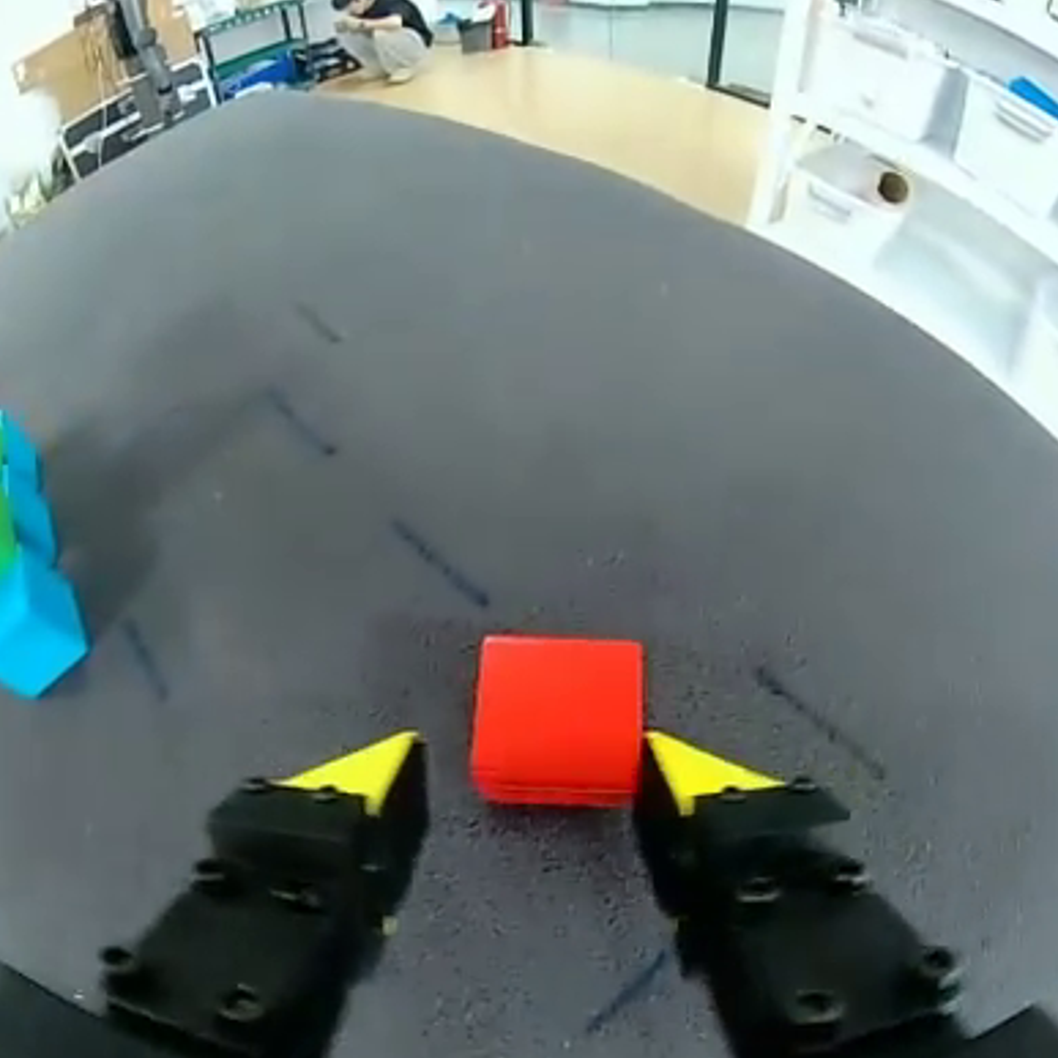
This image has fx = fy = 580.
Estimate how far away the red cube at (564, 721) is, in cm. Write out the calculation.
Real span ≈ 3.0 cm
Edge pixels: (474, 721), (641, 721)
Span in pixels = 641 - 474 = 167 px
Depth = focal length × real span / span in pixels = 580 × 3.0 / 167 = 10.4 cm
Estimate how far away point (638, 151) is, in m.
1.928
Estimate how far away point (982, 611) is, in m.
0.140
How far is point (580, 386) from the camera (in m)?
0.183
